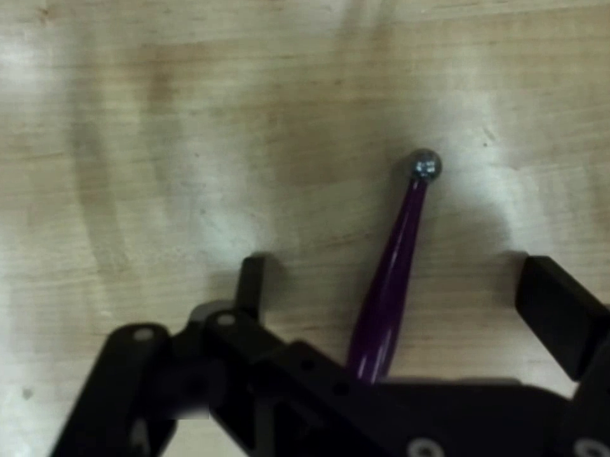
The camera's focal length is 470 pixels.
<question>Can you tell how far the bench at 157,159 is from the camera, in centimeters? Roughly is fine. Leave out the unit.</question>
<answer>17</answer>
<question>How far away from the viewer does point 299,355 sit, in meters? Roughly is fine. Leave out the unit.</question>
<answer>0.09</answer>
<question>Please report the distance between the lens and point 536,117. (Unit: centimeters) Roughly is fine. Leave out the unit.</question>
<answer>16</answer>
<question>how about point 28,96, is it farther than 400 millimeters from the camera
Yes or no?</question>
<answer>no</answer>
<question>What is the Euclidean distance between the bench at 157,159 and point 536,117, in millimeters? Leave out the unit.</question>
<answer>134</answer>
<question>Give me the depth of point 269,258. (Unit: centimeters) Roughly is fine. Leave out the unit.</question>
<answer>17</answer>
